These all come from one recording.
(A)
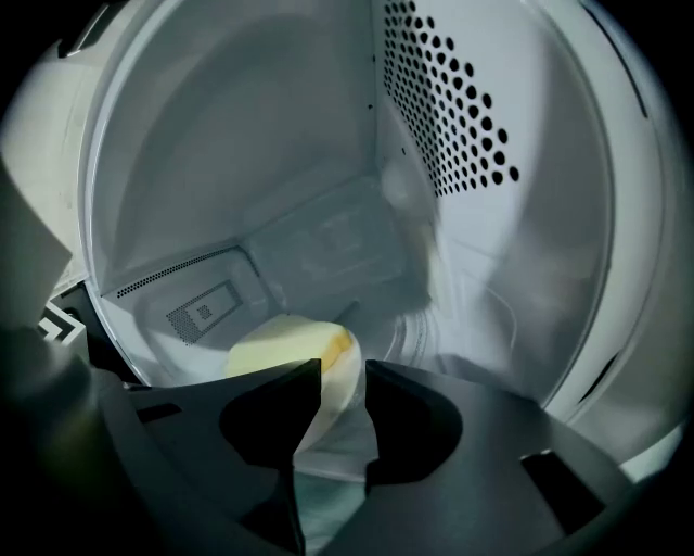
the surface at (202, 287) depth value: 21.6 centimetres
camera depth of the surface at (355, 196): 22.7 centimetres
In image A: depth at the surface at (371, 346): 14.9 centimetres
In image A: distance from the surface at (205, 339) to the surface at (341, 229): 27.3 centimetres
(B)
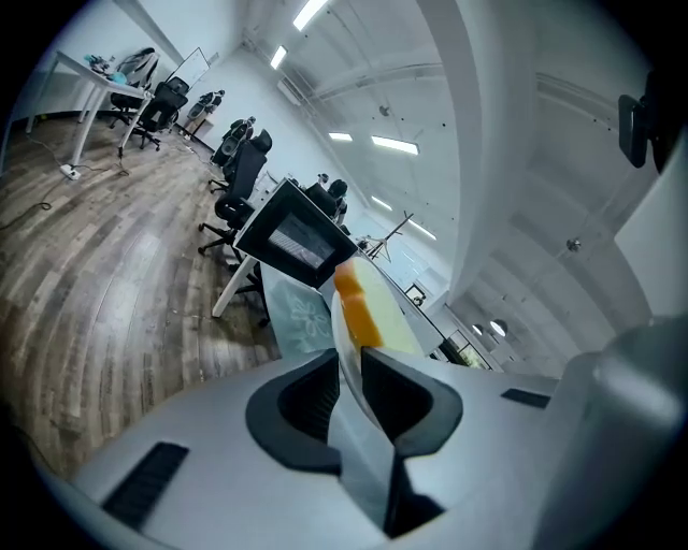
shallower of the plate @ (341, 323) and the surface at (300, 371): the surface at (300, 371)
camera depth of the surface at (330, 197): 140.3 centimetres
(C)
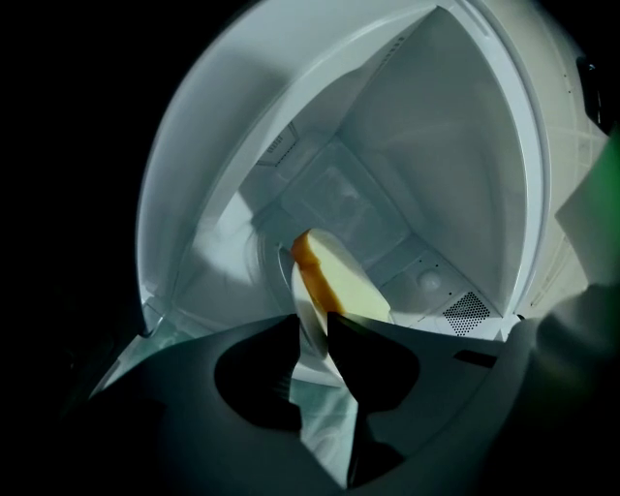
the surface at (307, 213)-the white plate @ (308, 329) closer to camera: the white plate @ (308, 329)
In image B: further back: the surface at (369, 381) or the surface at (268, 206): the surface at (268, 206)
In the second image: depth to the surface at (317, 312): 54.5 centimetres
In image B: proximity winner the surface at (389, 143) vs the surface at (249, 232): the surface at (249, 232)
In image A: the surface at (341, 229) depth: 25.1 centimetres
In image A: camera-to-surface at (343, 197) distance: 23.1 centimetres
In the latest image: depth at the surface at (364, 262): 34.1 centimetres
